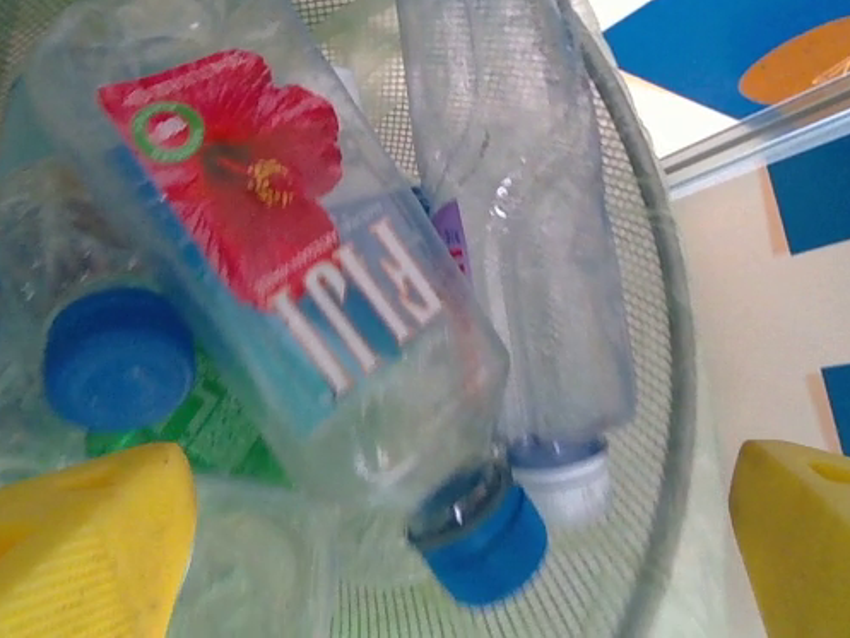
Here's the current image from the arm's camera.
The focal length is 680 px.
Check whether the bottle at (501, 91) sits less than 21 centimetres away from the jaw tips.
Yes
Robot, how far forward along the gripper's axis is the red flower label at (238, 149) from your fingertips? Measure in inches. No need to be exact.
Still 2 inches.
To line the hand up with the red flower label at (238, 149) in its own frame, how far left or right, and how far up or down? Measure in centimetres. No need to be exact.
It's 4 centimetres to the left and 3 centimetres up.
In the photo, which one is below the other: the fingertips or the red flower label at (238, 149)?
The fingertips appear below the red flower label at (238, 149) in the photo.
